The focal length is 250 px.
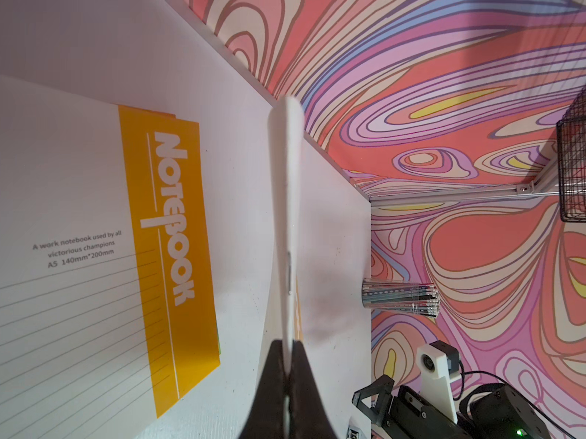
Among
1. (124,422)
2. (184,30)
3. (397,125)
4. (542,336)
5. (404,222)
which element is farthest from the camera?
(404,222)

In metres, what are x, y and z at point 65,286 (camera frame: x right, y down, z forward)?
(-0.131, 0.036, 0.137)

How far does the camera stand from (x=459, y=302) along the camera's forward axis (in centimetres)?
75.6

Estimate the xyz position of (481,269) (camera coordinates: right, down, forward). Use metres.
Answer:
(0.553, 0.137, 0.745)

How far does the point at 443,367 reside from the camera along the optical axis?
0.341m

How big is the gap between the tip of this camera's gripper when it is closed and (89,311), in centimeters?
13.0

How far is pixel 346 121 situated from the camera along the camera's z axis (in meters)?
0.486

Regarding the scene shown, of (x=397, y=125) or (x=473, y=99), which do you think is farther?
(x=397, y=125)

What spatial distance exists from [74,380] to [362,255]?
0.698 meters

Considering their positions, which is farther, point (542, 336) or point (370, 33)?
point (542, 336)

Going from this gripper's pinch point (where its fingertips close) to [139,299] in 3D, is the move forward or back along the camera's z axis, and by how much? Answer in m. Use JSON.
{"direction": "forward", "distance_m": 0.076}

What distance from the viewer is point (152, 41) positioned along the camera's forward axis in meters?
0.217

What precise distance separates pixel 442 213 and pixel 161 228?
86.8 cm

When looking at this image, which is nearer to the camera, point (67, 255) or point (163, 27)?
point (67, 255)

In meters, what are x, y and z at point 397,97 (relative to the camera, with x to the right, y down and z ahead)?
(0.175, -0.193, 0.419)

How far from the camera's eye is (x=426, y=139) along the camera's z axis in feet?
1.783

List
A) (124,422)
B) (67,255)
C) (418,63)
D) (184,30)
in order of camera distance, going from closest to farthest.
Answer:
(67,255) < (124,422) < (184,30) < (418,63)

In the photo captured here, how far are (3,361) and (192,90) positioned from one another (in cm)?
23.8

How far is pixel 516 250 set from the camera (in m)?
0.714

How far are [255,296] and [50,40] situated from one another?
0.288 metres

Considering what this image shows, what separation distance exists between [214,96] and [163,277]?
0.646ft

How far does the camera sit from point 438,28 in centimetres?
30.4

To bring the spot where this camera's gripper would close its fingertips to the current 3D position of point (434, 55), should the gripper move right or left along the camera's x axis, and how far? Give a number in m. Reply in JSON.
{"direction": "right", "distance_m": 0.196}

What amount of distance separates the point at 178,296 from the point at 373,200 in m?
0.840

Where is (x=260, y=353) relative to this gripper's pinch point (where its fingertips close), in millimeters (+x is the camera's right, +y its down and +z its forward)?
(-41, 119, 233)

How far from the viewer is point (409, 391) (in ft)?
1.289

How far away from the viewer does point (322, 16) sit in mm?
289
